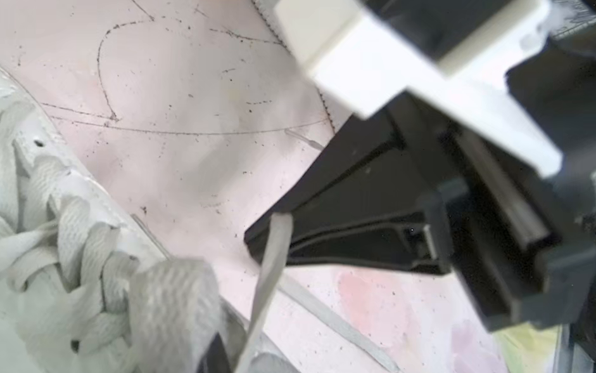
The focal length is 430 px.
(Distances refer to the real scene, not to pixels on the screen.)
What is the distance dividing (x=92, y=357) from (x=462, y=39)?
0.397ft

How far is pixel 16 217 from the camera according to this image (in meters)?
0.12

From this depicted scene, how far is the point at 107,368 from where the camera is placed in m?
0.11

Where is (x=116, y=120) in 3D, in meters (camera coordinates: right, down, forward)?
(-0.102, -0.034, 0.224)

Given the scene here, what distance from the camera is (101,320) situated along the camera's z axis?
0.378ft

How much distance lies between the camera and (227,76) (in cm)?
28.0

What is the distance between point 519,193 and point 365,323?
0.17m

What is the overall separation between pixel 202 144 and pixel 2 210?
0.468 ft

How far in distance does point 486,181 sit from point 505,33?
2.37 inches

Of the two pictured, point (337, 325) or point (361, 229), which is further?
point (337, 325)

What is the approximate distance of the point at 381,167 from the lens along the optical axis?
167 mm

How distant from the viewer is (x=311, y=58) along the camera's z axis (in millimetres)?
104

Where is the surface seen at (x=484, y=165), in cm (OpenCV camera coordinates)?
(5.8, -0.8, 15.9)

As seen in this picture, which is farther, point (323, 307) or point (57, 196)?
point (323, 307)

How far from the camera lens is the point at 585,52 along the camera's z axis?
0.557 feet

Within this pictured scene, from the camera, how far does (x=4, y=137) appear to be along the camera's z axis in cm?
12.1

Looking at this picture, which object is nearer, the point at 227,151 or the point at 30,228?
the point at 30,228
